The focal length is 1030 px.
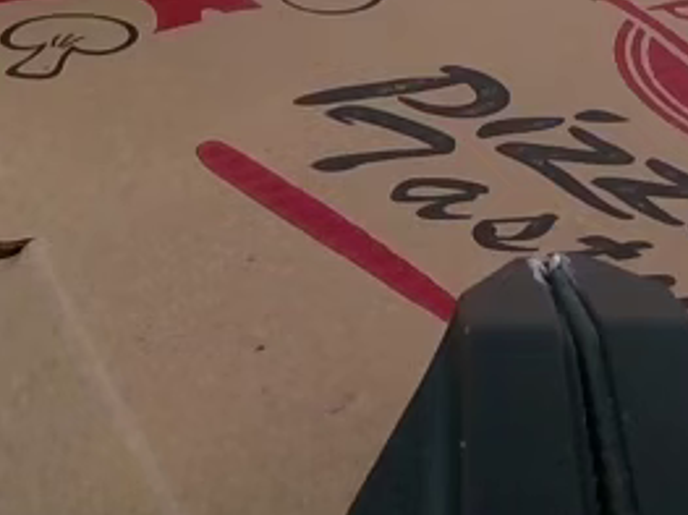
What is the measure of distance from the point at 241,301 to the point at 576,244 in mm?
44

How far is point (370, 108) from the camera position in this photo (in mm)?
161

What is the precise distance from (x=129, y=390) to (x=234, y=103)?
0.059 m

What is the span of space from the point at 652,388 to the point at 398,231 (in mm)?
67

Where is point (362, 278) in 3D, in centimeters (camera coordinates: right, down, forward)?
(0.2, 0.3, 12.6)

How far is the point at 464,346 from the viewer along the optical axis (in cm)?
7.7

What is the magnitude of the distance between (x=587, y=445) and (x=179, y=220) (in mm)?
80

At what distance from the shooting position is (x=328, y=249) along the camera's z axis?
5.15 inches

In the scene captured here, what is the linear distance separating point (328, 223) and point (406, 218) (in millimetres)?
10

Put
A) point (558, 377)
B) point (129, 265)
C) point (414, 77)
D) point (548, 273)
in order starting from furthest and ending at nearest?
point (414, 77) > point (129, 265) > point (548, 273) > point (558, 377)

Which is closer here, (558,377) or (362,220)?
(558,377)

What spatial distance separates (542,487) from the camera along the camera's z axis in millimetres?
64

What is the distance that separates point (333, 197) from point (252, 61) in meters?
0.043

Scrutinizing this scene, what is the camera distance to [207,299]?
125 mm

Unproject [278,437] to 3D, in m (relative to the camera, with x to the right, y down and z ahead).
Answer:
(-0.006, 0.018, 0.108)

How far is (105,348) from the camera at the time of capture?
120 mm

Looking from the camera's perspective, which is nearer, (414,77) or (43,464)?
(43,464)

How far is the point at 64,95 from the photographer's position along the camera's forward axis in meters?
0.164

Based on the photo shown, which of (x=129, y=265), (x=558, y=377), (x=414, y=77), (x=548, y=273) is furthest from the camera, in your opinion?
(x=414, y=77)

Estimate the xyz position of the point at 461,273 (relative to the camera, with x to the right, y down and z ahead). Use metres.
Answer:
(0.015, 0.002, 0.126)

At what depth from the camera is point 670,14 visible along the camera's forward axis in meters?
0.189

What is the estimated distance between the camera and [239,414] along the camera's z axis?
111 mm

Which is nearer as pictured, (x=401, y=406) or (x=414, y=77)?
(x=401, y=406)
